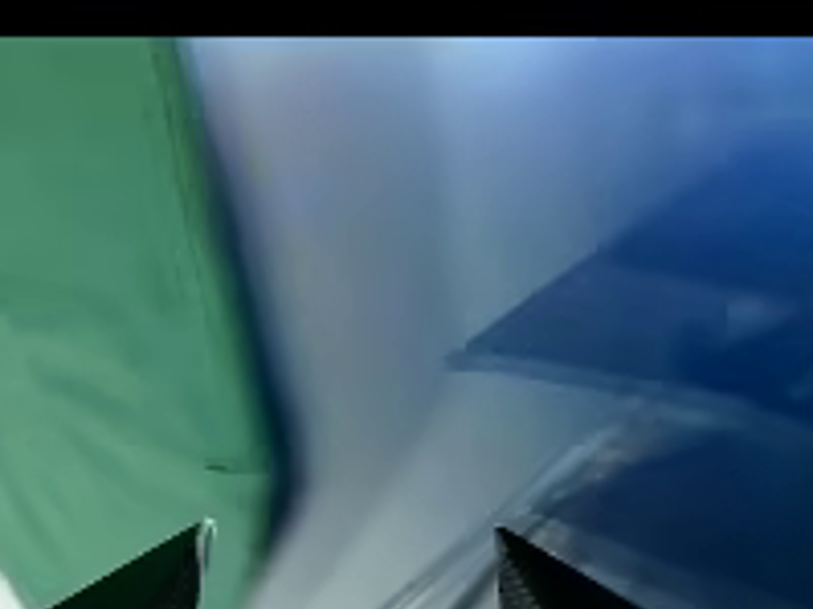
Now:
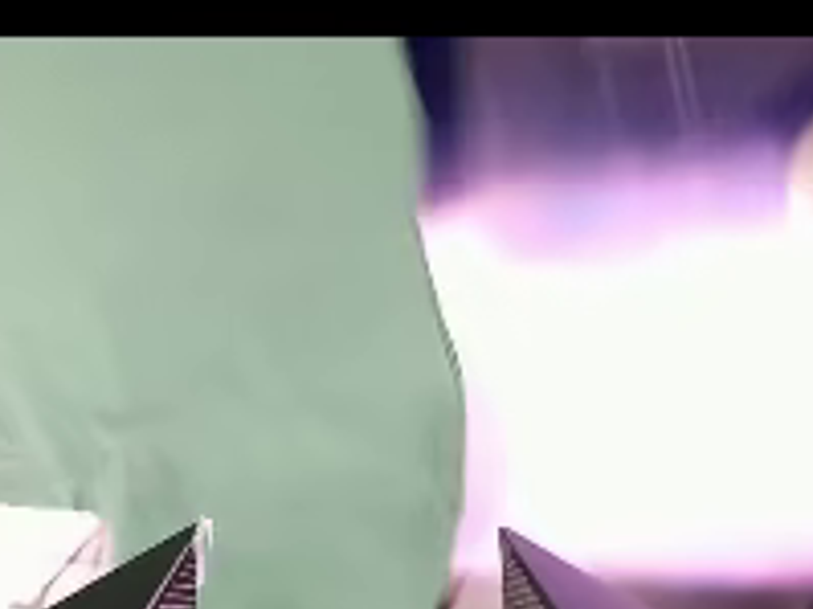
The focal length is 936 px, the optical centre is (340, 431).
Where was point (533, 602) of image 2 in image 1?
on the gripper
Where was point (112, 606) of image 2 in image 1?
on the gripper
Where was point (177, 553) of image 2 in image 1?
on the gripper
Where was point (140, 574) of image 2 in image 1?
on the gripper
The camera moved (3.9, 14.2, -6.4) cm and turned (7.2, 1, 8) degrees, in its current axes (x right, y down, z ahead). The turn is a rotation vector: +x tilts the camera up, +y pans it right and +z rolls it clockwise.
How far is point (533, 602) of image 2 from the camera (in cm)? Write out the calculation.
Same point in image 1: it moves with the camera, so can't triangulate
Depth by eye ≈ 14.5 cm
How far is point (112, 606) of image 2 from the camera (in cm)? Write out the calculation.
Same point in image 1: it moves with the camera, so can't triangulate
Depth by eye ≈ 12.9 cm
